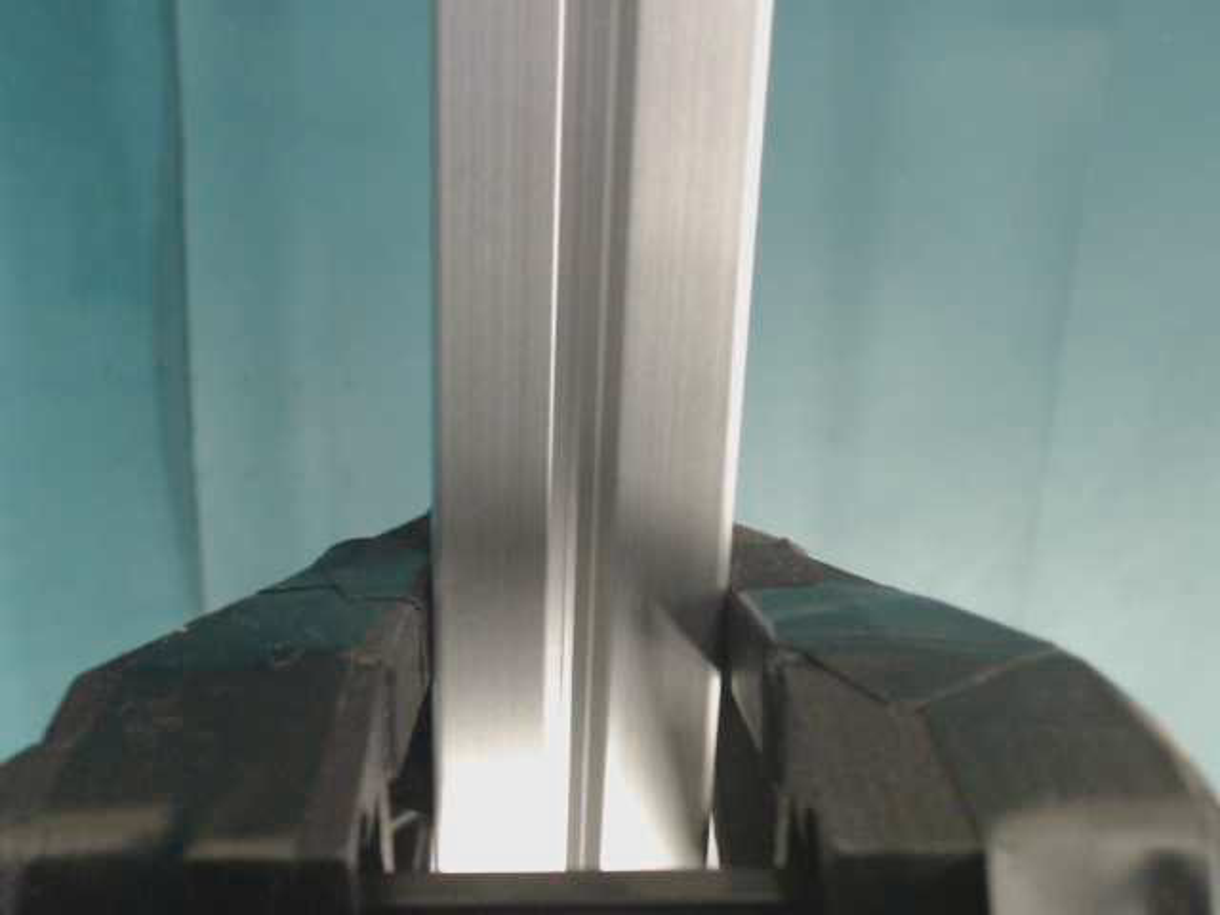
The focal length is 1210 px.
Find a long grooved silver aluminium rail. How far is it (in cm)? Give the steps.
Location: (645, 267)
Edges: (437, 435), (736, 435)
Span in pixels = 736 - 437 = 299 px
Real span ≈ 2.8 cm
Distance = focal length · real span / span in pixels = 1210 · 2.8 / 299 = 11.3 cm
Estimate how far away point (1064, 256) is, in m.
0.452
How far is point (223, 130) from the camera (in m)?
0.444
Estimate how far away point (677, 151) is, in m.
0.108
